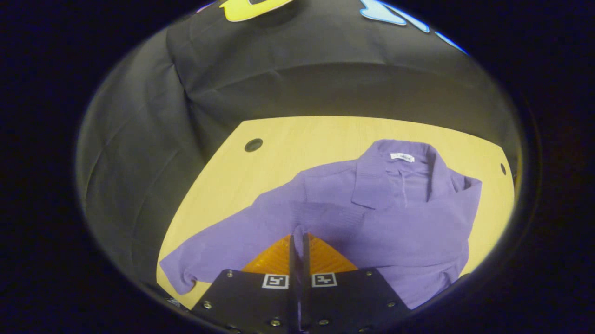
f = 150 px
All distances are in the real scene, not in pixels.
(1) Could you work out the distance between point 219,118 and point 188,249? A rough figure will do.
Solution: 65cm
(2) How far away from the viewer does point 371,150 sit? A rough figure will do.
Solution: 23cm
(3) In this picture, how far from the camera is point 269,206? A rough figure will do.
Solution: 24cm
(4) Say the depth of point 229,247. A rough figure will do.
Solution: 21cm
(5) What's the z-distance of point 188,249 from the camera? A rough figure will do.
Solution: 21cm
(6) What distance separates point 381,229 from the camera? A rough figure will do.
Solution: 17cm
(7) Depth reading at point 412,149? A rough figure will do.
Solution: 22cm
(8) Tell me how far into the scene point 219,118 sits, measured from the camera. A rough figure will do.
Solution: 61cm
